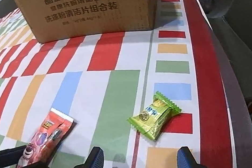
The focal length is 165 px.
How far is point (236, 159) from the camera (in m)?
0.127
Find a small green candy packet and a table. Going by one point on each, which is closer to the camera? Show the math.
Small green candy packet: at (154, 119), depth ~ 14.6 cm
Table: at (98, 60), depth ~ 21.9 cm
Compare the depths: 14.6 < 21.9
Closer: small green candy packet
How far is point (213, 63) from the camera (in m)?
0.191
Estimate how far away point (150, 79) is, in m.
0.189
